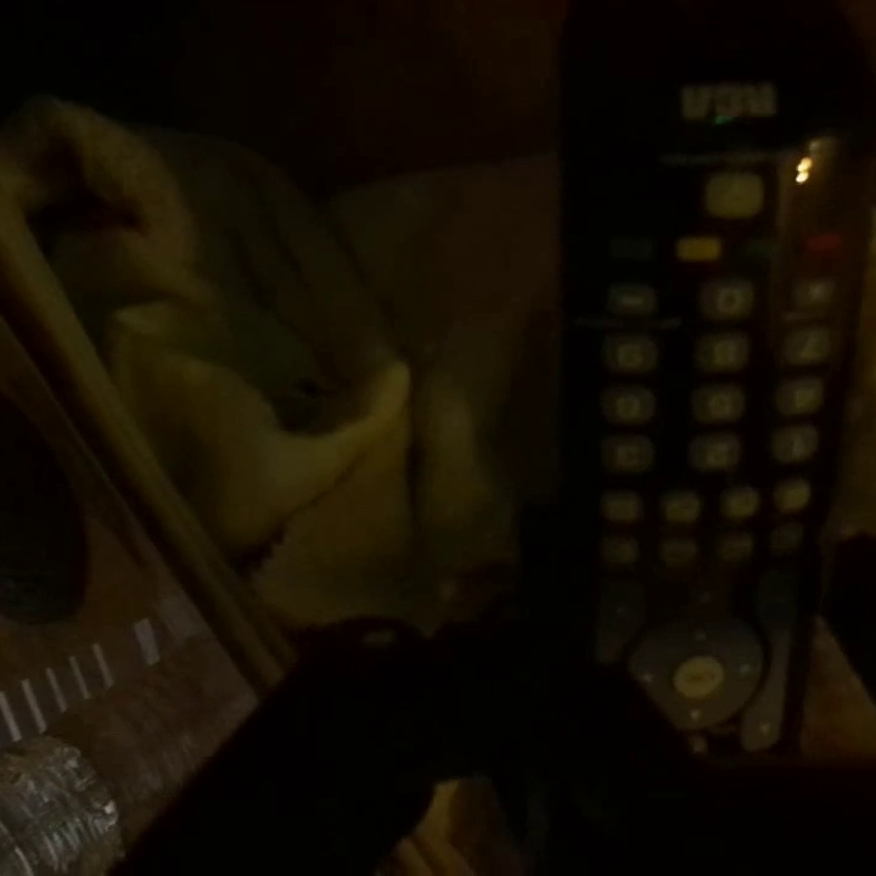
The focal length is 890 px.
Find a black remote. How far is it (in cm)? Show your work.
Location: (718, 376)
Endpoints: (562, 367), (849, 382)
Span in the image = sqrt((849 - 562)**2 + (382 - 367)**2) = 287 px
True span ~ 4.4 cm
Depth = focal length * true span / span in the image = 890 * 4.4 / 287 = 13.6 cm
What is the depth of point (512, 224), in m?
0.175
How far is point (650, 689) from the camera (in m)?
0.153
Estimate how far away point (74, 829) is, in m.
0.351
